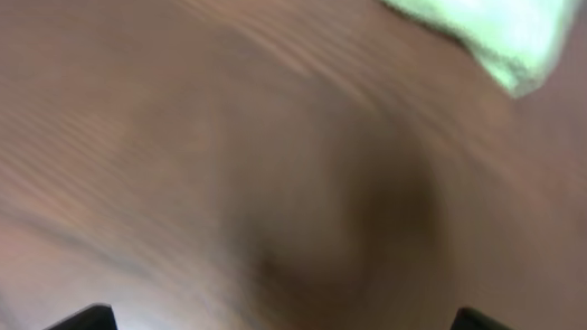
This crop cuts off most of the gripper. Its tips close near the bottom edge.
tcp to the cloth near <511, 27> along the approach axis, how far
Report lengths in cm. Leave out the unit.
27.2
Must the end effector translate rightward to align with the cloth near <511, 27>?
Yes
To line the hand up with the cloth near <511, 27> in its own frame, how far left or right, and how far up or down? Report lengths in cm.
right by 20.0; up by 6.7
